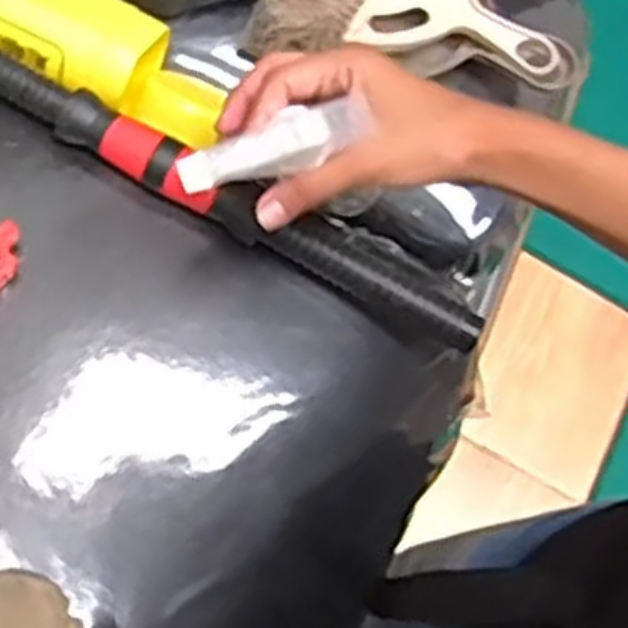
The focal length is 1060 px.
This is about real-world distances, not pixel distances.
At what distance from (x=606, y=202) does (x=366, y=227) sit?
0.22 meters

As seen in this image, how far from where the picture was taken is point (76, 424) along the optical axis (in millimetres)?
898

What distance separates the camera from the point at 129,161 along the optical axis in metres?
0.60

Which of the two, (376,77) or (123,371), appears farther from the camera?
(123,371)

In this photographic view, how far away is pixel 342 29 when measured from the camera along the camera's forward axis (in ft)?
2.11

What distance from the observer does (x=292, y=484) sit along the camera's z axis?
1.955 ft

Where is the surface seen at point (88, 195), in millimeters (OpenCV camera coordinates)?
(-134, -70, 619)

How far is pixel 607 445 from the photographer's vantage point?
1.32 m

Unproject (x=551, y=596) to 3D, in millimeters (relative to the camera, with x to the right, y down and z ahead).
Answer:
(87, 104, 430)

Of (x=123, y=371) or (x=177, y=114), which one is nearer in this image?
(x=177, y=114)

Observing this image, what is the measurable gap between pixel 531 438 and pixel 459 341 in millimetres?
751

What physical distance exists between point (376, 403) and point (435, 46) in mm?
235

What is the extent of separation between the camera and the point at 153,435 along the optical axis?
2.960ft

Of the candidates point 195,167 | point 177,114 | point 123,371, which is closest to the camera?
point 195,167

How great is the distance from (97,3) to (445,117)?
0.25m

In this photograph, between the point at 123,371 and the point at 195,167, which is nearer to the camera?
the point at 195,167

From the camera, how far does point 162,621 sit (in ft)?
1.85

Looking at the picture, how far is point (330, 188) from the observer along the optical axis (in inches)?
19.43

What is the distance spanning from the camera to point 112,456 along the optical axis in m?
0.90

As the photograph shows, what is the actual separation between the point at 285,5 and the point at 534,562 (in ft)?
1.14

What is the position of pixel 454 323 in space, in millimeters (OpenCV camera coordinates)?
(75, 4, 595)

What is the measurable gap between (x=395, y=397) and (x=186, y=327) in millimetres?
131

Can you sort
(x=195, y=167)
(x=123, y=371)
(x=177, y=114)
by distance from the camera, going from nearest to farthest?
(x=195, y=167)
(x=177, y=114)
(x=123, y=371)
